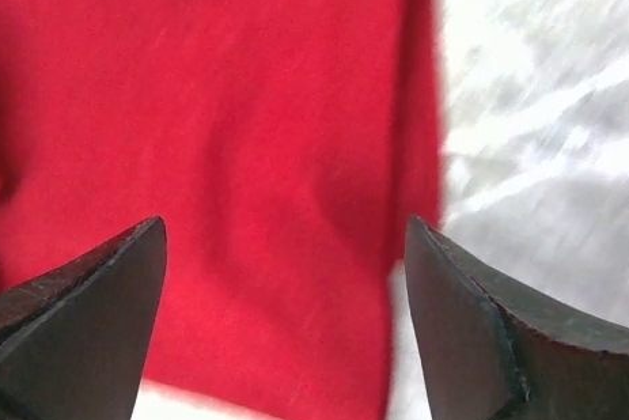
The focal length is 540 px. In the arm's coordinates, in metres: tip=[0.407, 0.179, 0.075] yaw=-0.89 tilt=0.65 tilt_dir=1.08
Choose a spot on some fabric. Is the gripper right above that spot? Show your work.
Fabric: pixel (216, 72)
Spot straight below the gripper: (329, 175)
Error right in the picture ≈ -0.043 m
Error up in the picture ≈ 0.036 m
Picture right, in the arm's axes = (cos(yaw), sin(yaw)) = (cos(-0.89), sin(-0.89)) = (0.629, -0.777)
Picture up, in the arm's axes = (-sin(yaw), cos(yaw)) = (0.777, 0.629)
Move = error right × picture right + error up × picture up = -0.043 × (0.629, -0.777) + 0.036 × (0.777, 0.629) = (0.001, 0.056) m
Goal = tip + move = (0.407, 0.179) + (0.001, 0.056) = (0.408, 0.235) m
Length of the move = √(0.001² + 0.056²) = 0.056 m
Lined up (within 0.02 m)? 0.056 ≥ 0.02, so no
